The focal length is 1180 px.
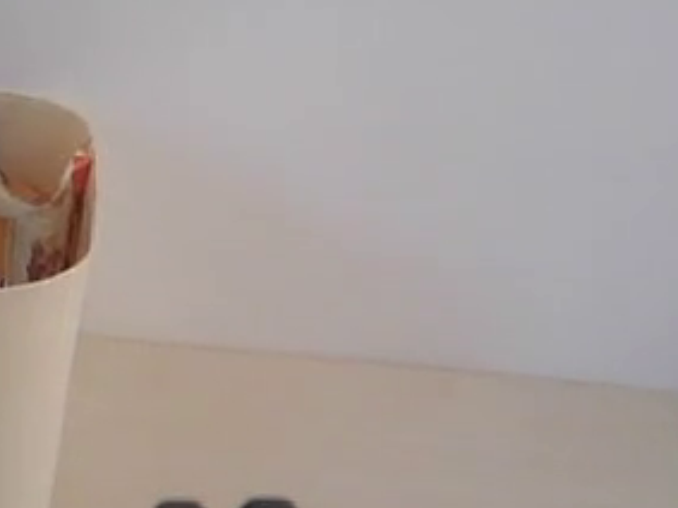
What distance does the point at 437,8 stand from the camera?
631 millimetres

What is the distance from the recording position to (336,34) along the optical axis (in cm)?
63.1

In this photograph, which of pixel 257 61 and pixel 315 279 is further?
pixel 315 279

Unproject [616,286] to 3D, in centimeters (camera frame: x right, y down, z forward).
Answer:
(16.4, 1.9, 71.8)

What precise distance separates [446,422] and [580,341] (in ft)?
0.37

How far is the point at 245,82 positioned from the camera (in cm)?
63.8

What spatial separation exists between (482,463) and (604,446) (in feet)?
0.27

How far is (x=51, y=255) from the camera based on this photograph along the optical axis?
53.0 cm

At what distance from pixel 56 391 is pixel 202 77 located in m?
0.23

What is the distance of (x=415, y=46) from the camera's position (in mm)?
639

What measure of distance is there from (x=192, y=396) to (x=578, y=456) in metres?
0.22

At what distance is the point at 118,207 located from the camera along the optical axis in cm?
66.3

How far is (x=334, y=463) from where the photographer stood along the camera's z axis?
0.62m

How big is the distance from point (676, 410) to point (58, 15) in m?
0.43

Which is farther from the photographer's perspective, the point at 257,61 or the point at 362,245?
the point at 362,245

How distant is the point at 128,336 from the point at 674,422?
0.33 m

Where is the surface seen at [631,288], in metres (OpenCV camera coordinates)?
(0.173, 0.021, 0.720)

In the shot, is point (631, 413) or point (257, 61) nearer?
point (257, 61)

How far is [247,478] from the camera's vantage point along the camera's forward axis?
0.59m

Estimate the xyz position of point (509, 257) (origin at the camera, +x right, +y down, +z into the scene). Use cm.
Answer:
(9.9, 0.2, 70.3)

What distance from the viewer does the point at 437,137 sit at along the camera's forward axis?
664 millimetres
